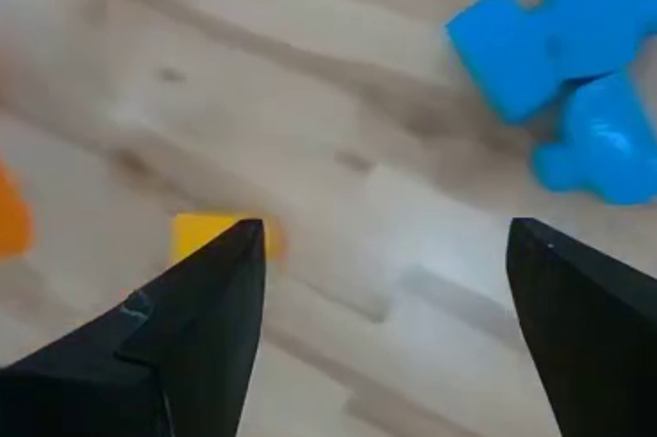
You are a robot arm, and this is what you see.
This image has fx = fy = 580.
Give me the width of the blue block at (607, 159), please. 5.7 centimeters
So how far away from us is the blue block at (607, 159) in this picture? 28.6 centimeters
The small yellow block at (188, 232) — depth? 35.2 centimeters
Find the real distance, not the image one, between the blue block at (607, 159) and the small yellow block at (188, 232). 23.9 centimeters
